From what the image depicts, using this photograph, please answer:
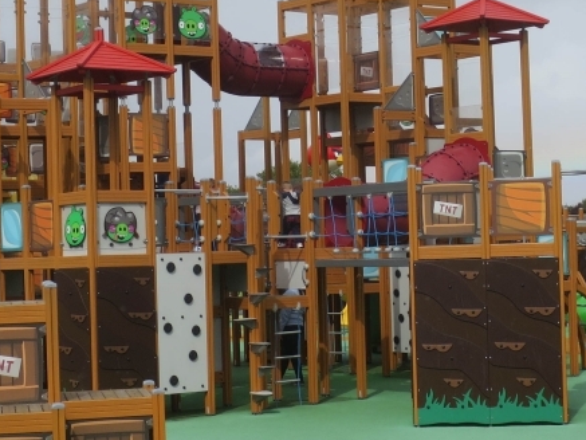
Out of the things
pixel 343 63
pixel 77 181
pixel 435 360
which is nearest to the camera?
pixel 435 360

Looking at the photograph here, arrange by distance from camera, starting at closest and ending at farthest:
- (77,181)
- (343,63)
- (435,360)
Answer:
(435,360)
(77,181)
(343,63)

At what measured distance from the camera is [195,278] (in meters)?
18.1

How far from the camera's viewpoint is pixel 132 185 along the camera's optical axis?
21813 millimetres

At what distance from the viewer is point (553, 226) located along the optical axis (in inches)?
662

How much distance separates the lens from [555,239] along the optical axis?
16.7 m

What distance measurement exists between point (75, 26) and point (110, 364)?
755 cm

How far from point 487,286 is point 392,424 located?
2.05 meters

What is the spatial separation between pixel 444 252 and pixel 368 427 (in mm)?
2255

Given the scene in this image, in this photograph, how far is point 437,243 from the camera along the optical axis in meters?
17.4

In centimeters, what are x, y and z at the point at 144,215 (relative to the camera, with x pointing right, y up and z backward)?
(-187, 6, -1799)

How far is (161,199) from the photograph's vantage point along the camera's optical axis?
1988cm

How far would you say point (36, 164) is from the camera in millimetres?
23977

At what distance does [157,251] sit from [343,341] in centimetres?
1513

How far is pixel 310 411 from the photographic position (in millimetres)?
18876

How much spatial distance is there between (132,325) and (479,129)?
9268 millimetres

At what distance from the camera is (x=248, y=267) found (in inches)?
773

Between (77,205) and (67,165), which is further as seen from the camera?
(67,165)

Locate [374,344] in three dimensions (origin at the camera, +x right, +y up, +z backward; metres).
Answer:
(1.65, -2.50, -28.83)

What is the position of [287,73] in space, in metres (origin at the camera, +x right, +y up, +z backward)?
(-0.10, 2.68, -26.02)

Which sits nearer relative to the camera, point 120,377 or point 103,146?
point 120,377

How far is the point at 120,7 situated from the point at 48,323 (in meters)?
12.0

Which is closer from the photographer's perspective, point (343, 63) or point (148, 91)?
point (148, 91)
